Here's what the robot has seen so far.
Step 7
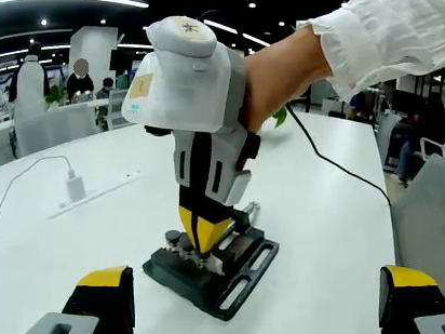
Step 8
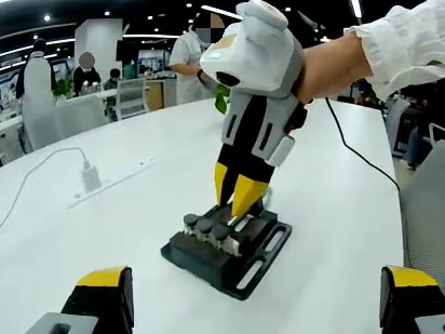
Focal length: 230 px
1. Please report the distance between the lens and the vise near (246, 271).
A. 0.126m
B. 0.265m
B. 0.265m
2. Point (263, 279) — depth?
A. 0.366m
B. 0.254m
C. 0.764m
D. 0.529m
B. 0.254m
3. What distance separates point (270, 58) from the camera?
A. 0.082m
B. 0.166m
B. 0.166m
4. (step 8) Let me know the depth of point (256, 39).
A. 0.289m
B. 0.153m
B. 0.153m
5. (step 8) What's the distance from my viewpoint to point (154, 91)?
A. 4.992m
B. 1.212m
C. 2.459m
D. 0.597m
A. 4.992m
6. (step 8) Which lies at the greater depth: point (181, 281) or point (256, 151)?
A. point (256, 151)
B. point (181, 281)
B. point (181, 281)
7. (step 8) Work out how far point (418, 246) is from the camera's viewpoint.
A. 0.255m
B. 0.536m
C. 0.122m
A. 0.255m
